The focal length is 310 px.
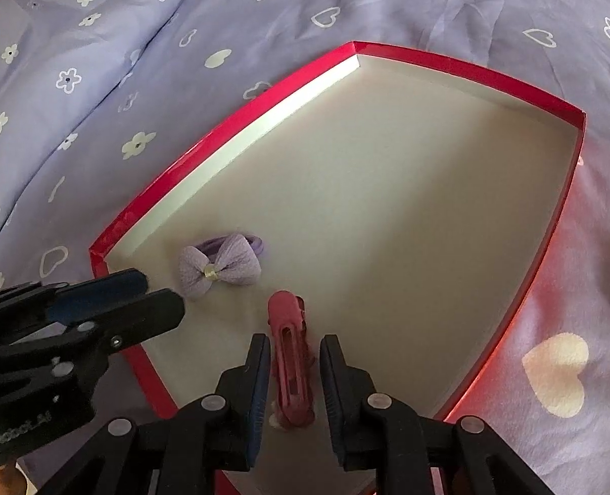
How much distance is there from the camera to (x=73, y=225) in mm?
240

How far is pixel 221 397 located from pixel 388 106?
21.8 centimetres

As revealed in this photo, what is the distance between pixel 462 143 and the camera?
0.567 feet

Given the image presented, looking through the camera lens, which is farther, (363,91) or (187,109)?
(187,109)

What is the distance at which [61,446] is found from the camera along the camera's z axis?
0.382 feet

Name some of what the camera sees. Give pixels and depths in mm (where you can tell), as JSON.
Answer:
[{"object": "folded quilt", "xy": [6, 68]}, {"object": "lilac bow hair tie", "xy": [220, 269]}, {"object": "pink hair clip", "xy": [290, 361], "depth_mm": 119}]

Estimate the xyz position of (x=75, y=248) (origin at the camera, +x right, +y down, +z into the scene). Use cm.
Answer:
(-20.1, -0.2, 21.9)

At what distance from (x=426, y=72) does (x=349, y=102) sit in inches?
2.87

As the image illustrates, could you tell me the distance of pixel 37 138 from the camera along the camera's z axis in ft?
1.088

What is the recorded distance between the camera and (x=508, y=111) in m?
0.176

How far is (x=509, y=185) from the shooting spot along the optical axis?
0.146m

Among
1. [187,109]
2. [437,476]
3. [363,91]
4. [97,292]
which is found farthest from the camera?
[187,109]

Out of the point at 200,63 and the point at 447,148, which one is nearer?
the point at 447,148

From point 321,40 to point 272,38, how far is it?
7.5cm

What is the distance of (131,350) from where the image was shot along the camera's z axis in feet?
0.427

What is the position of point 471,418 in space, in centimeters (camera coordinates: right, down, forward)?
(4.6, 4.5, 6.6)

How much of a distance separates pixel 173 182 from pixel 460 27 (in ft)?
1.026

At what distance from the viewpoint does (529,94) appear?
0.516 feet
